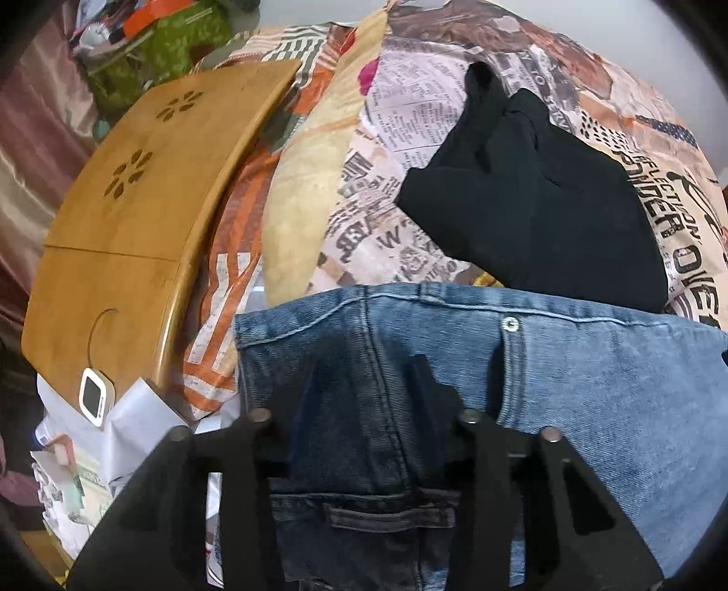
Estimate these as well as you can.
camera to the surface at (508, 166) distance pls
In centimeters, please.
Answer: 18.0 cm
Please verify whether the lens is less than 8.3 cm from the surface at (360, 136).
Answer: nope
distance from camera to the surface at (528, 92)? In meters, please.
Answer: 0.221 m
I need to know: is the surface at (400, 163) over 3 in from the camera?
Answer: yep
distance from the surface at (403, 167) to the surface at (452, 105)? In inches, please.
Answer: 3.9 in
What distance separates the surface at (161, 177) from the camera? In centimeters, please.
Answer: 21.6 cm
